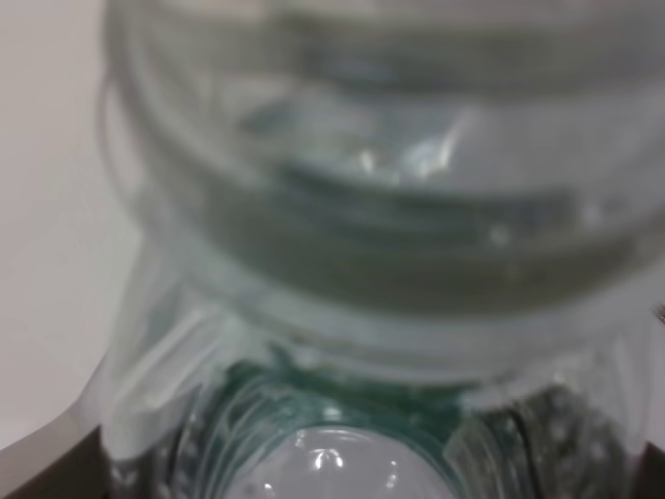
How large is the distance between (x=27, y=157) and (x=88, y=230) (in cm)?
6.8

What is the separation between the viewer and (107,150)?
0.775ft

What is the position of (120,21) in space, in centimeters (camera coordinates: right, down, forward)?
(-6.4, -7.0, 19.1)

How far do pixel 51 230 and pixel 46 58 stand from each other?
91mm

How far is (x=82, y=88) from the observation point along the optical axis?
0.200 m

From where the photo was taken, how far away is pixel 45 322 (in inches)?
11.91

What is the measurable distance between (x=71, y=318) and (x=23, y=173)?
114mm

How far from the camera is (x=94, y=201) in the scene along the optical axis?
256mm

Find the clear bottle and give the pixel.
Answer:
(384,240)

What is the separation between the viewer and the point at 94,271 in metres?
0.297

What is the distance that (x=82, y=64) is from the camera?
0.192m

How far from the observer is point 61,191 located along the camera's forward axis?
23.6 centimetres

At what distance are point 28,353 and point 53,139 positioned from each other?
0.142 metres

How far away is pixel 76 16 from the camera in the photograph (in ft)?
0.575

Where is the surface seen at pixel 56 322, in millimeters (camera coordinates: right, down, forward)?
(-132, 33, 304)
